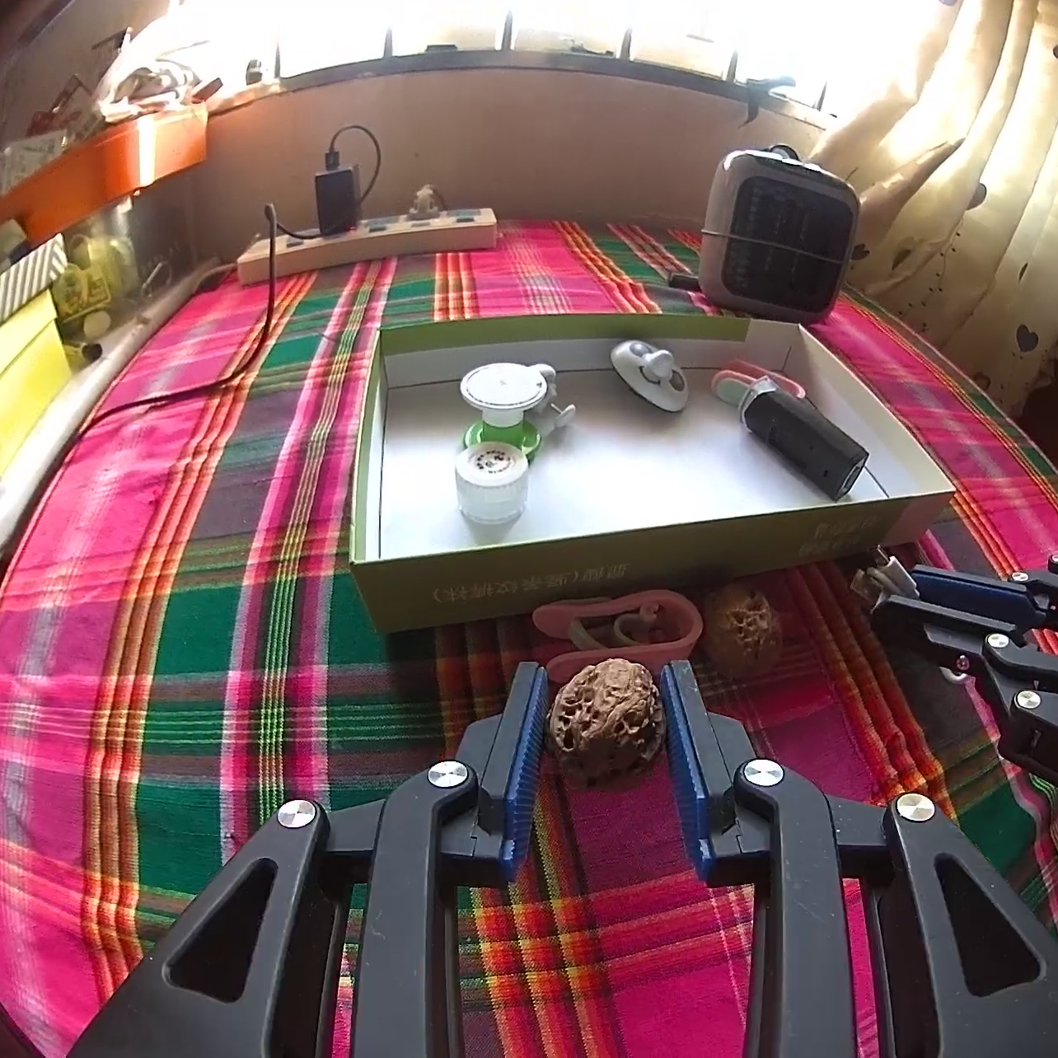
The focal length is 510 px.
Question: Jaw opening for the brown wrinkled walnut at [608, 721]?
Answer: 2.5 cm

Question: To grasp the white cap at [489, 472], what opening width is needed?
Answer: 2.5 cm

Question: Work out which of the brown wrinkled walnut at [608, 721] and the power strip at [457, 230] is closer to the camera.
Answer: the brown wrinkled walnut

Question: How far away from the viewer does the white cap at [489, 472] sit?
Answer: 17.5 cm

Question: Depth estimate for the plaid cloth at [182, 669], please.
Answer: 12.9 cm

